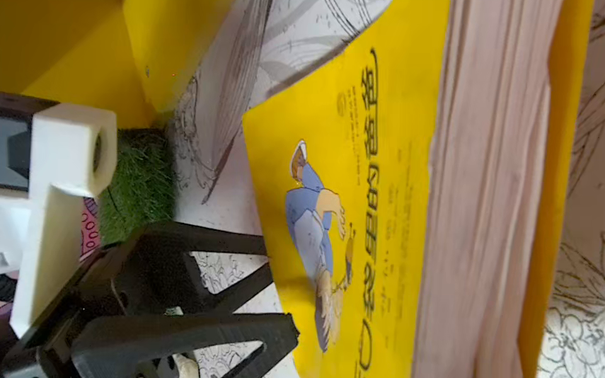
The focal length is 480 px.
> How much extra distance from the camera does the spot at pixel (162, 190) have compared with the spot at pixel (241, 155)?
134 millimetres.
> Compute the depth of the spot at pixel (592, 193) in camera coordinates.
124 millimetres.
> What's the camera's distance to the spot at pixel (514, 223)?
80 millimetres.
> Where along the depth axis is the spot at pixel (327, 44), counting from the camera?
238 millimetres.
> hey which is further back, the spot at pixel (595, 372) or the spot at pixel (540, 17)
The spot at pixel (595, 372).
